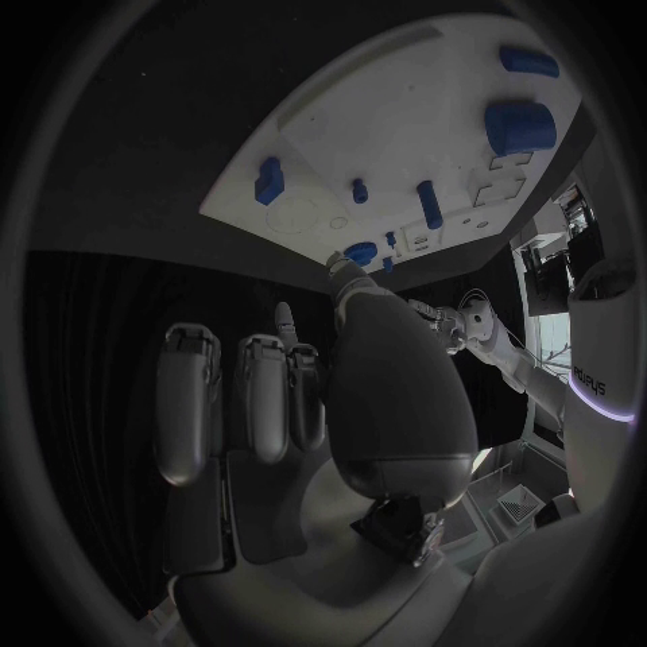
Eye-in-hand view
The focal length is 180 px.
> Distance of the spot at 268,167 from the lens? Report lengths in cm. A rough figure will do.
12 cm
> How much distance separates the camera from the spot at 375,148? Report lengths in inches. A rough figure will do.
4 in
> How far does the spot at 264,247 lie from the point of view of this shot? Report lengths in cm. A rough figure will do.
26 cm
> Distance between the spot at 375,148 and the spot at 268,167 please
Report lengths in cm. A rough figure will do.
8 cm
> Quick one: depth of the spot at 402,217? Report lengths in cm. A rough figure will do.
22 cm
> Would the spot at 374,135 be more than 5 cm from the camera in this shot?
yep
